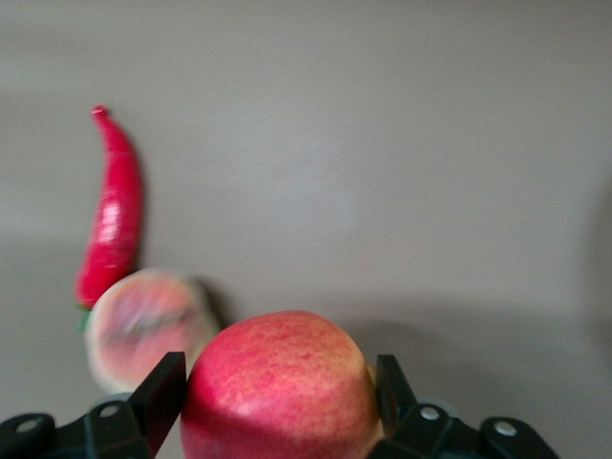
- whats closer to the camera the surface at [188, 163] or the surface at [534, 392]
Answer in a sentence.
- I'd say the surface at [534, 392].
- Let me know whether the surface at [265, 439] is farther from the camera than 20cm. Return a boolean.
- False
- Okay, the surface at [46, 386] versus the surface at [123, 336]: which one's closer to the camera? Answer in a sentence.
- The surface at [123, 336] is closer.
